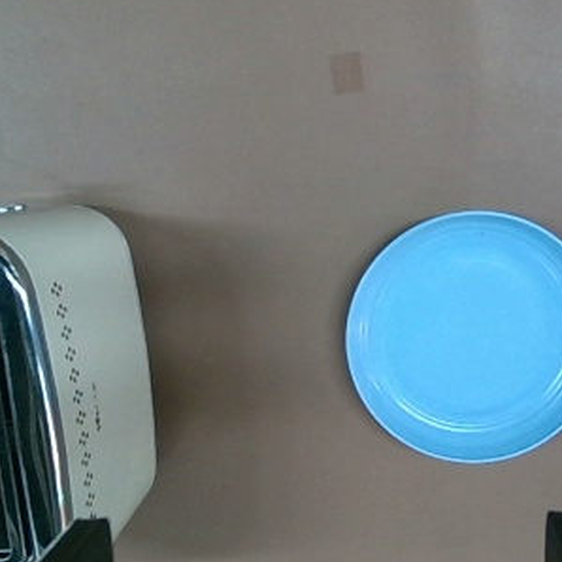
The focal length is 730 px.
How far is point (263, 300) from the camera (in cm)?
57.9
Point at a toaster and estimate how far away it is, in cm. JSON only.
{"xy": [0, 312], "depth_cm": 39.4}
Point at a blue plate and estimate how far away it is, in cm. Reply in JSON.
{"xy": [478, 323], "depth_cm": 57.5}
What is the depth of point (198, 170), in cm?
56.5
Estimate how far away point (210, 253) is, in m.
0.573
